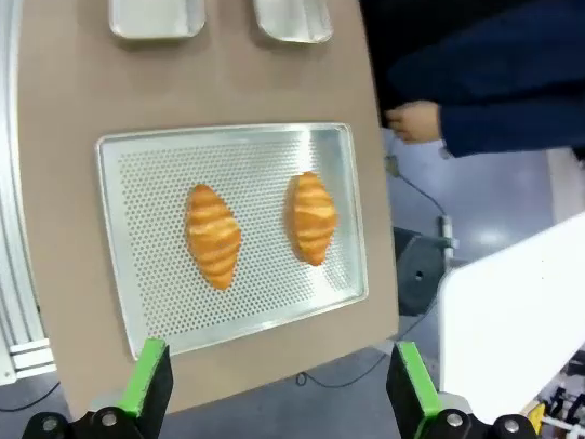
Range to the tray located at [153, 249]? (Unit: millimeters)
509

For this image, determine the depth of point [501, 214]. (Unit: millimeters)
2445

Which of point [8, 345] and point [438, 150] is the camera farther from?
point [438, 150]

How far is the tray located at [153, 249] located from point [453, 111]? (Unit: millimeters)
601

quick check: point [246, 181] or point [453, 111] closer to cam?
point [246, 181]

